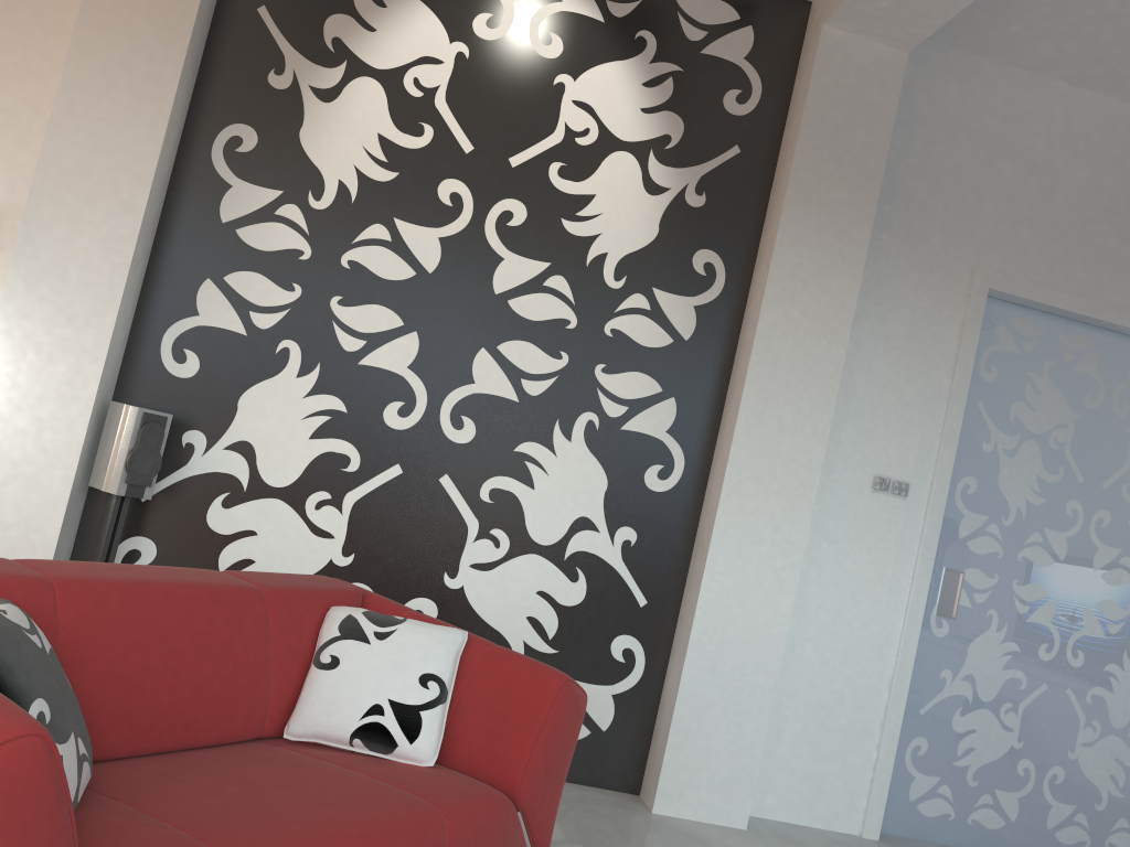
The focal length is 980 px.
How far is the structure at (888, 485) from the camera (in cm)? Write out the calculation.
Endpoints: (872, 482), (908, 490)
Real size ≈ 16.2 cm
Size in pixels = √((908 - 872)² + (490 - 482)²) = 37 px
Distance = focal length · real size / size in pixels = 980 · 16.2 / 37 = 429.1 cm
